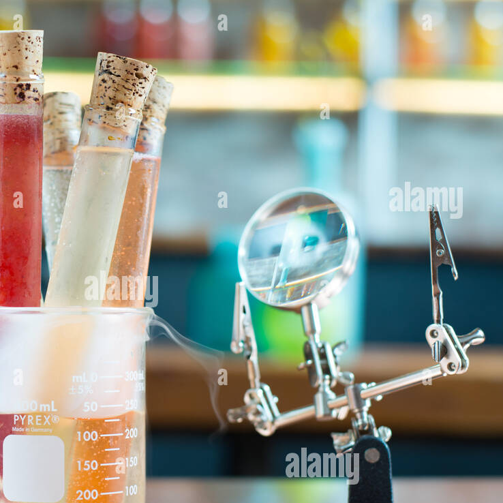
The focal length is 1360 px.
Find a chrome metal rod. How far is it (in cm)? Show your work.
Location: (366, 394)
Endpoints: (274, 422), (440, 369)
Size in pixels = √((440 - 274)² + (422 - 369)²) = 174 px
Real size ≈ 8.1 cm
Depth = focal length × real size / size in pixels = 1360 × 8.1 / 174 = 63.3 cm
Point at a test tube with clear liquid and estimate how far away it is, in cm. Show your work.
Location: (98, 180)
Endpoints: (70, 305), (127, 58)
Size in pixels = √((127 - 70)² + (305 - 58)²) = 253 px
Real size ≈ 11.5 cm
Depth = focal length × real size / size in pixels = 1360 × 11.5 / 253 = 61.8 cm
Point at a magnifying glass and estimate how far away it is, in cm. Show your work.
Location: (298, 250)
Endpoints: (255, 297), (339, 204)
Size in pixels = √((339 - 255)² + (297 - 204)²) = 125 px
Real size ≈ 6.0 cm
Depth = focal length × real size / size in pixels = 1360 × 6.0 / 125 = 65.3 cm
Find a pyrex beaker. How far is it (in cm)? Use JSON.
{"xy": [62, 429], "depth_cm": 61.1}
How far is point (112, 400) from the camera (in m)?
0.620
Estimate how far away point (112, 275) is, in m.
0.643
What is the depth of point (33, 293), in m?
0.622
